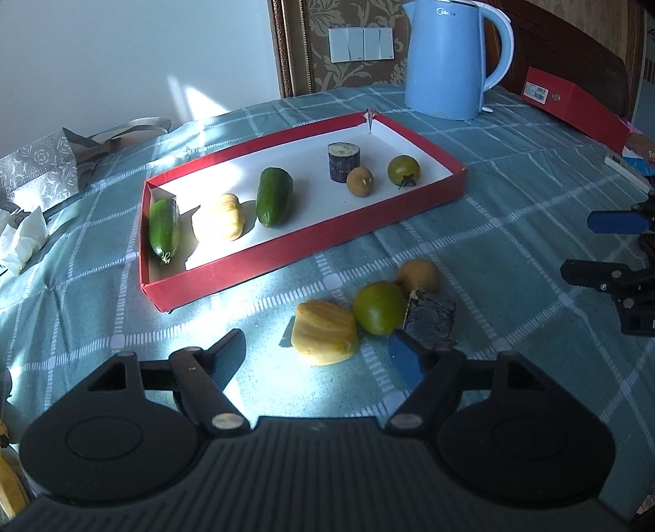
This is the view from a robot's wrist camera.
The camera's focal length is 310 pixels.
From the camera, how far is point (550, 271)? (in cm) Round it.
Approximately 22 centimeters.
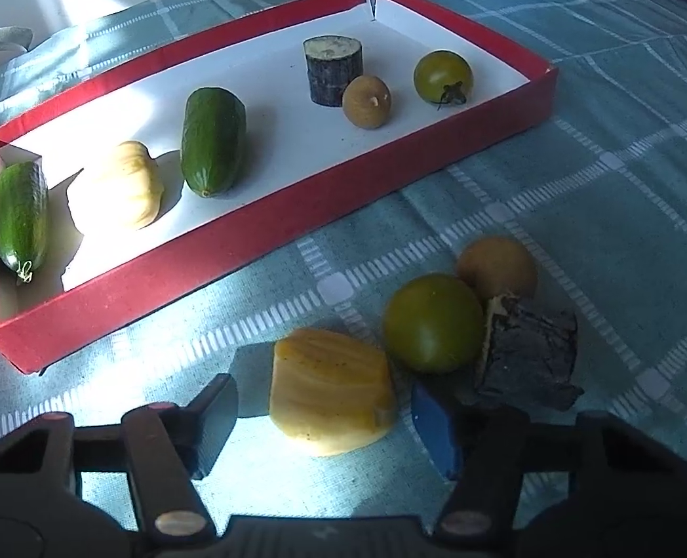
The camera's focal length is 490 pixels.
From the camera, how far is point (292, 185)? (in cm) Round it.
Approximately 19 centimeters.
